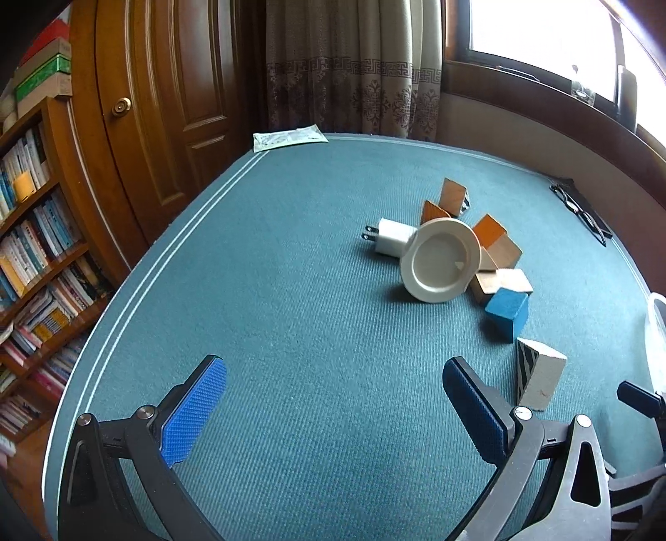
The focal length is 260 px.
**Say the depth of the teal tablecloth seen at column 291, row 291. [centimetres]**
Roughly 20.0 centimetres from the viewpoint.

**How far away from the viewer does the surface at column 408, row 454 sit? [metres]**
That's 0.117 metres.

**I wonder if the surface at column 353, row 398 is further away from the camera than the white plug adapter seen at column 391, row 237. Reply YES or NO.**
NO

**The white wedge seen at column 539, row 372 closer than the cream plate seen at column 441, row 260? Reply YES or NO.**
YES

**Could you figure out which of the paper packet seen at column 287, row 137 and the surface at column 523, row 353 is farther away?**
The paper packet seen at column 287, row 137 is further.

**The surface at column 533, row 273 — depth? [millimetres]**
Depth: 209 millimetres.

